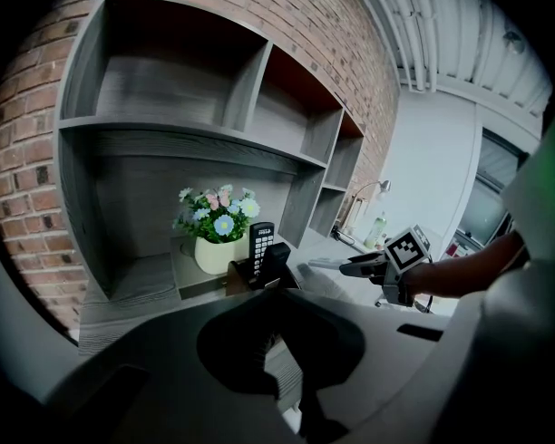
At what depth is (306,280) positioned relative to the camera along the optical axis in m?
0.408

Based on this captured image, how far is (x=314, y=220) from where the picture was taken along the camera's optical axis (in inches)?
30.81

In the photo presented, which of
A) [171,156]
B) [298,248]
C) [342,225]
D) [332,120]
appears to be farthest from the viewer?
[342,225]

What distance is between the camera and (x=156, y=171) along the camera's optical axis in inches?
9.65

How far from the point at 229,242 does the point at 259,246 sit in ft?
0.249

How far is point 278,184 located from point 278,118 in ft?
0.759

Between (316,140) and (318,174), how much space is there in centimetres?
12.6

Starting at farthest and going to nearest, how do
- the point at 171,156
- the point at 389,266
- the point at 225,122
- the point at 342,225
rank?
the point at 342,225
the point at 225,122
the point at 171,156
the point at 389,266

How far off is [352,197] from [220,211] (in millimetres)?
1039

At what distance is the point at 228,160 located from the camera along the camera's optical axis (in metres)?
0.335

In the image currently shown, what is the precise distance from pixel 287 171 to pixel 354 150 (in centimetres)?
37.4

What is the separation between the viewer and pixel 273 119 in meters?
0.371

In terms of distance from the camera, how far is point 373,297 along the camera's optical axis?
1.289 ft

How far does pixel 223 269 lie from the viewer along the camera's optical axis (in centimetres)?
28.5

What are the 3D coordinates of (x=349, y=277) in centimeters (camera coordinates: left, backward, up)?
(-27.5, -46.7, -21.1)

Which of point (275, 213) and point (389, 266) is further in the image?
point (275, 213)

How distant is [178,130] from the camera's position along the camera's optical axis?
186 mm

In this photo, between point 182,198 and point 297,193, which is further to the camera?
point 297,193

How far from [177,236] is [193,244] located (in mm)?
62

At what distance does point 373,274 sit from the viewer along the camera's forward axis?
0.815ft

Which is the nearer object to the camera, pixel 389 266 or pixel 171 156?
pixel 389 266

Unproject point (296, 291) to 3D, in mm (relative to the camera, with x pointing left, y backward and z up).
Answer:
(-15, -97, -53)

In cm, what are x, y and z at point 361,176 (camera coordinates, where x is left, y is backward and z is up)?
(-73.5, -106.9, 40.3)
